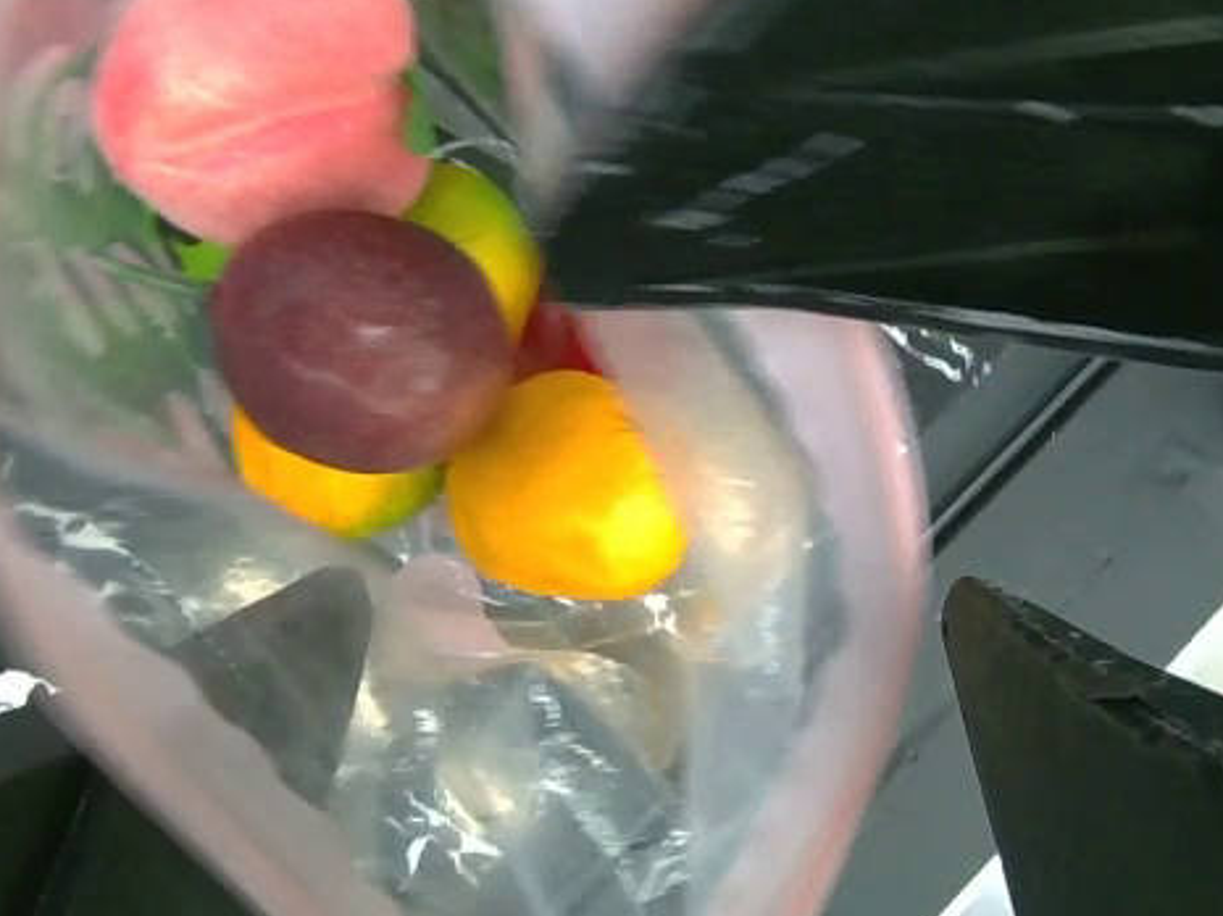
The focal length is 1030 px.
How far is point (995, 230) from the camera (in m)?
0.102
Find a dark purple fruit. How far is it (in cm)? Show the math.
Pixel: (364, 335)
Edge pixels: (232, 260), (482, 420)
Apparent size = sqrt((482 - 232)^2 + (420 - 260)^2) = 297 px
Actual size ≈ 5.9 cm
Depth = focal length * actual size / apparent size = 1030 * 5.9 / 297 = 20.5 cm
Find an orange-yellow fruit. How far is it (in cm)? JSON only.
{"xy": [566, 485], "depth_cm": 23.8}
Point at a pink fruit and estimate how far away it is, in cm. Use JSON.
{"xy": [259, 72], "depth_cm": 22.1}
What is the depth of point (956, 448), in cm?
43.4
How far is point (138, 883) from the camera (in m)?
0.087
